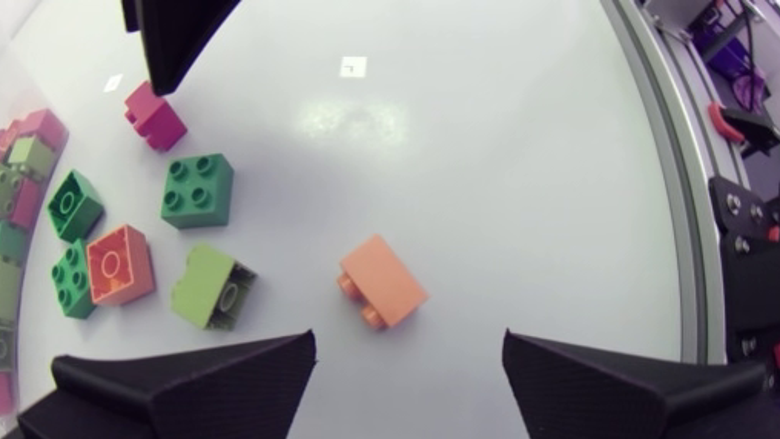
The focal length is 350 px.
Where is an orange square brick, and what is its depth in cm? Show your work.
Position in the image: (376, 281)
Opposite edges: (352, 252), (403, 316)
Span in pixels = √((403 - 352)² + (316 - 252)²) = 82 px
True span ≈ 3.2 cm
Depth = focal length × true span / span in pixels = 350 × 3.2 / 82 = 13.7 cm
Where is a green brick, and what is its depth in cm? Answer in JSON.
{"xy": [201, 175], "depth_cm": 14.3}
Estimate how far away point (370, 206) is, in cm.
16.9
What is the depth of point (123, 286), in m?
0.12
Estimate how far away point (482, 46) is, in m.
0.21
